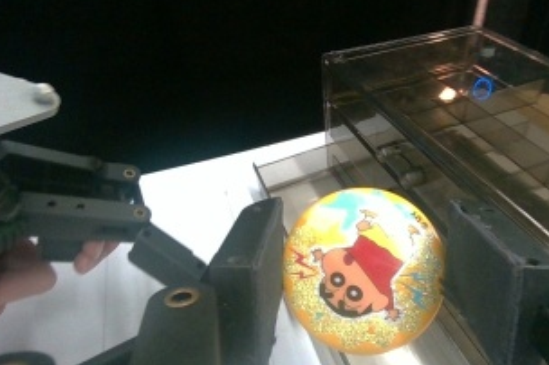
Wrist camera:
Judging by eye, the round cartoon badge near <362, 248> is 8.5 centimetres from the camera.
A grasp on the round cartoon badge near <362, 248> requires a jaw opening of about 3.5 centimetres.
